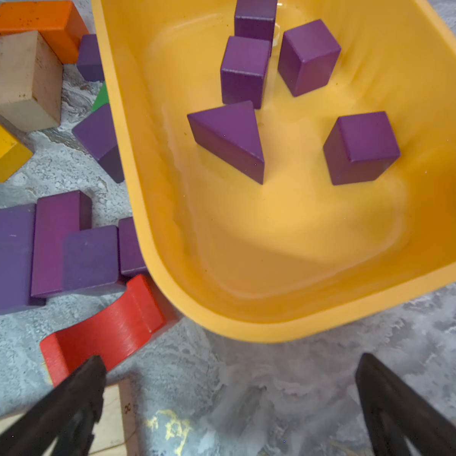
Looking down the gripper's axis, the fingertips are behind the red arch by 0.037 m.
